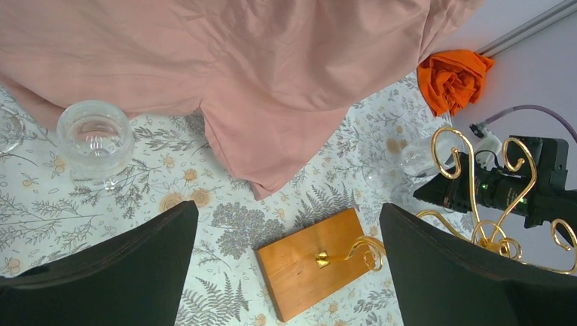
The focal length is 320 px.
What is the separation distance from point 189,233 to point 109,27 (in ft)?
0.975

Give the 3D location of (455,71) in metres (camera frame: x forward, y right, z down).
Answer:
(0.864, 0.451, -0.246)

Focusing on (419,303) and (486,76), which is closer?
(419,303)

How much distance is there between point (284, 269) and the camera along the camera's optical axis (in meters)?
0.521

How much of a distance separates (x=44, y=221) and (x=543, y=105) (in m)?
1.008

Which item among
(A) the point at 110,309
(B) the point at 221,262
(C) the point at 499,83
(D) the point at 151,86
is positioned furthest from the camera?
(C) the point at 499,83

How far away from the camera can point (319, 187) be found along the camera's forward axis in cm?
61.9

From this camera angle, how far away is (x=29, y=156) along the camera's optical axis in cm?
41.9

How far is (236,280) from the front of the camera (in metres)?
0.501

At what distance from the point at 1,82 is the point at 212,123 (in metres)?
0.262

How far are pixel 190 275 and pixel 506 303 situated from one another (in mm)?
471

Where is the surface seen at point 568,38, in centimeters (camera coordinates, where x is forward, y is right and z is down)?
(72.1, 63.7, -28.5)

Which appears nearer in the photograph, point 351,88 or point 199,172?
point 351,88

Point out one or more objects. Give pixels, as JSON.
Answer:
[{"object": "cut-glass tumbler", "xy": [94, 138]}]

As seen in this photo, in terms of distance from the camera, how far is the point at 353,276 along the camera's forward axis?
58.0 cm

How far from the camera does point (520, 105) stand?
804mm

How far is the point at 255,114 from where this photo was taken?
0.540m

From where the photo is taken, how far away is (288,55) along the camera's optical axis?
1.332 ft
